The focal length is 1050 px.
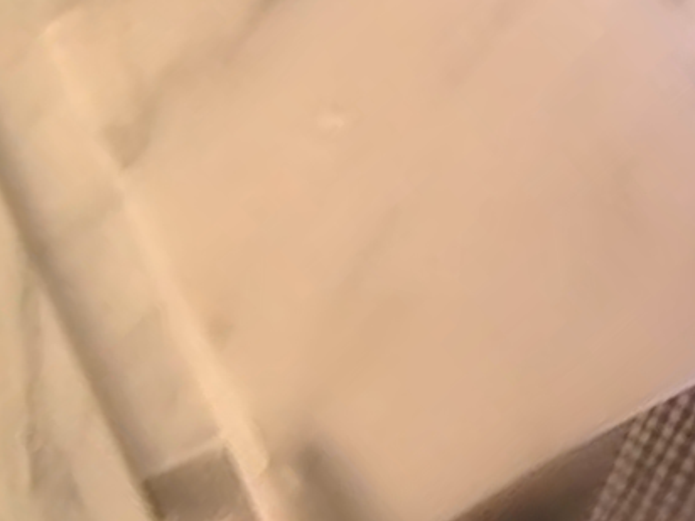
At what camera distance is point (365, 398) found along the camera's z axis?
455 mm

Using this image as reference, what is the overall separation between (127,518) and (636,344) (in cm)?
23.5

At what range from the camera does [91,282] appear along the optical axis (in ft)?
1.66

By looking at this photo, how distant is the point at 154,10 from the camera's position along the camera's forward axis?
528 mm

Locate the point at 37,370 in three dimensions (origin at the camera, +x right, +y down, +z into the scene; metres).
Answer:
(-0.135, 0.049, 0.499)

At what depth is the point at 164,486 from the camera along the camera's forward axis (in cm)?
48.2

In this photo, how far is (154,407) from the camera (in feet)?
1.59

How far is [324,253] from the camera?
47.7 cm

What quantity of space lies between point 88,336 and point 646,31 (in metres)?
0.29

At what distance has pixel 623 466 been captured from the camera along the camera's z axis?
636 millimetres

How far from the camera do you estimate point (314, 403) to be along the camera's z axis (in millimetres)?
456

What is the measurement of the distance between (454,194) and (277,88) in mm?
97

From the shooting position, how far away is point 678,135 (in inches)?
18.36

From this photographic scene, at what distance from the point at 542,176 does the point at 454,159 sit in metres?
0.04

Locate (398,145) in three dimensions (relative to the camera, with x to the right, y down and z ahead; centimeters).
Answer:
(2.5, -5.3, 48.4)

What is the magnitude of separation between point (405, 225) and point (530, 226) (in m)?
0.06

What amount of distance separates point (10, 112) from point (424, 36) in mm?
201

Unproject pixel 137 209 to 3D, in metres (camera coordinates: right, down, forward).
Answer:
(-0.093, -0.023, 0.502)
